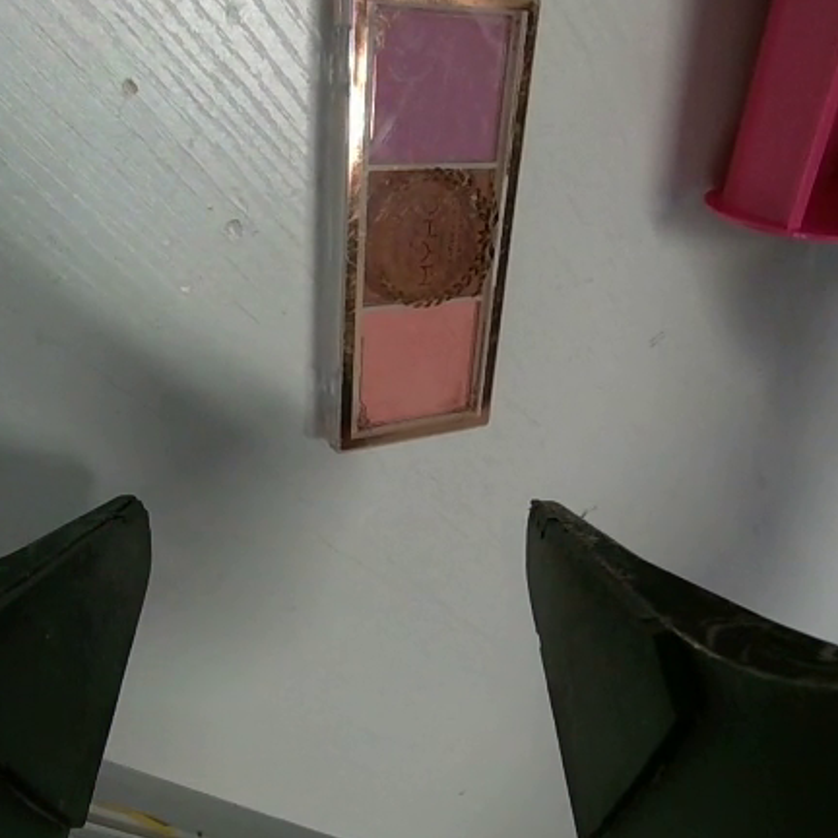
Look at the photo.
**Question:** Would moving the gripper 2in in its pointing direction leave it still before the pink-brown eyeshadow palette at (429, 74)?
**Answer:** yes

